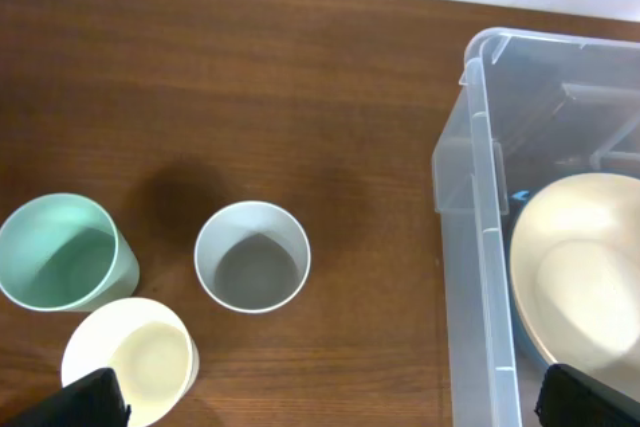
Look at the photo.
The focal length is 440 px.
Operator: lateral delta fingertips to the teal cup located at 65,263
Robot: Something like 9 in left.
Operator: Estimate the distance between the camera and the teal cup located at 65,263.
Robot: The depth is 14 in.
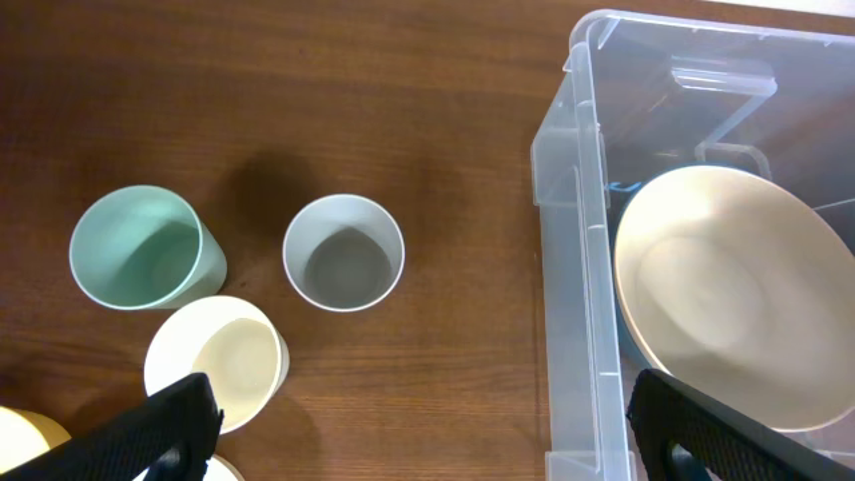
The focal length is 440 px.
Operator: lateral delta fingertips to the teal cup located at 147,259
Robot: Something like 8 in left.
Operator: Estimate the distance between the camera and the teal cup located at 147,259.
Robot: The depth is 13 in.
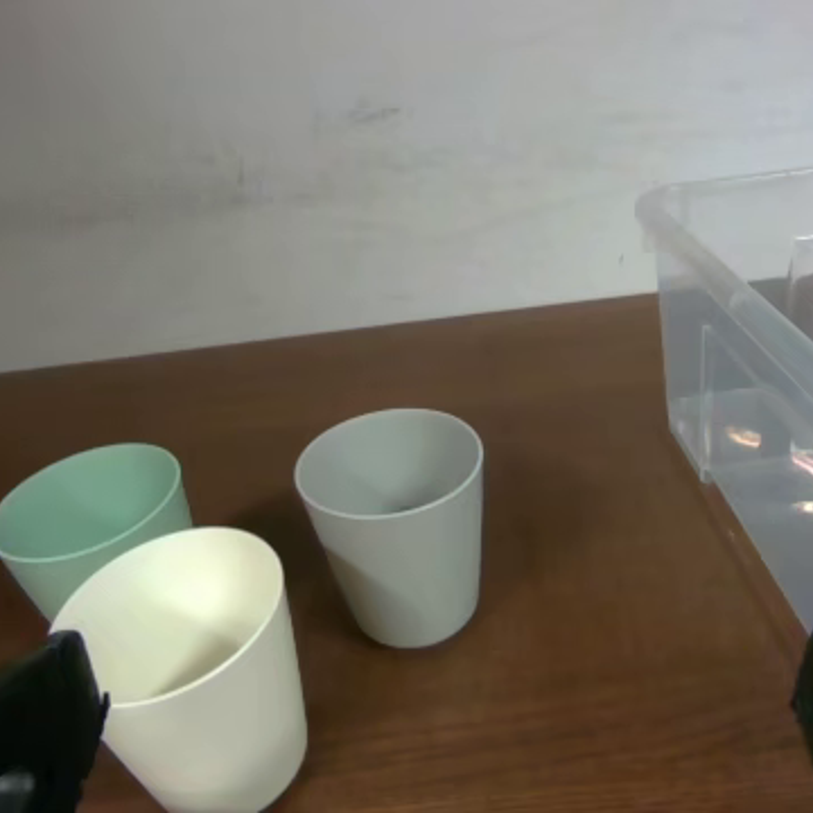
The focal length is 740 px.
Operator: lateral delta fingertips to the teal cup located at 100,504
Robot: Something like 6 in left.
Operator: Estimate the distance between the camera and the teal cup located at 100,504.
Robot: The depth is 13 in.
